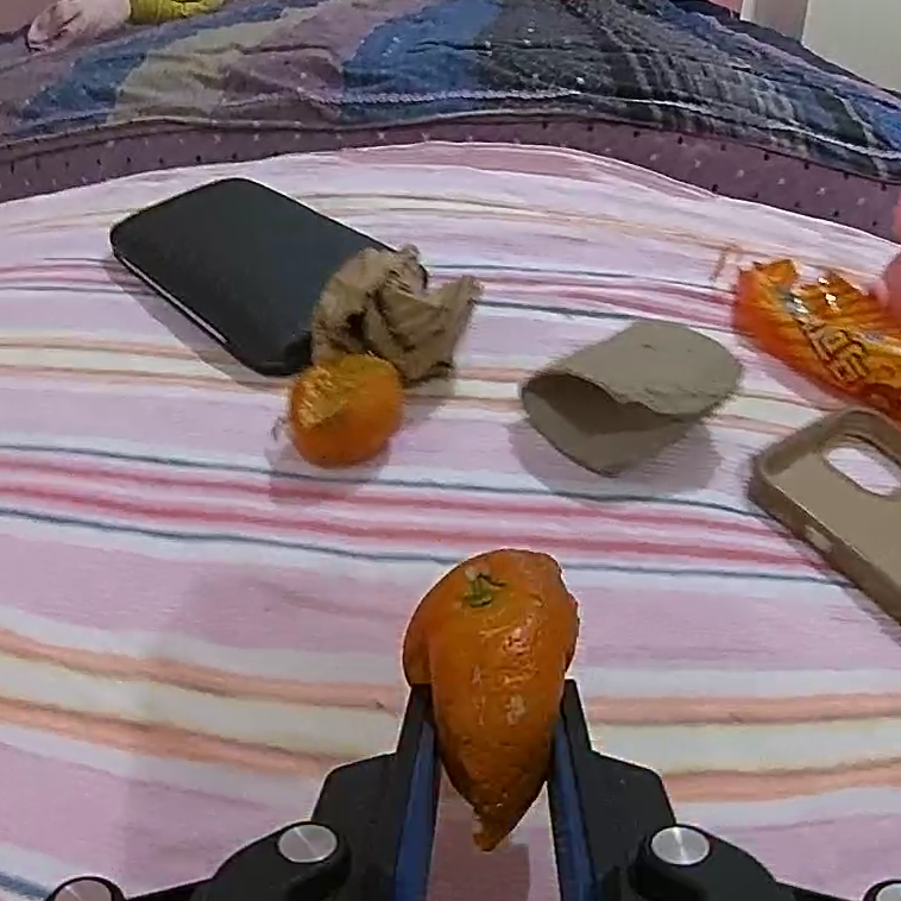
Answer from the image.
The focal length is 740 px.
### In image terms, which way, right or left, should the gripper shift to go from the orange peel over to the orange wrapper?
right

### A person stands in front of the camera, facing it. Which of their hands, left or right, is nearer to the orange wrapper?
left

### If the photo is rotated 90 degrees clockwise, which ends up farther right: the orange wrapper or the orange peel?
the orange wrapper

### To crop the orange peel out of the photo while keeping the orange wrapper, which edge should you trim from: bottom or top?
bottom

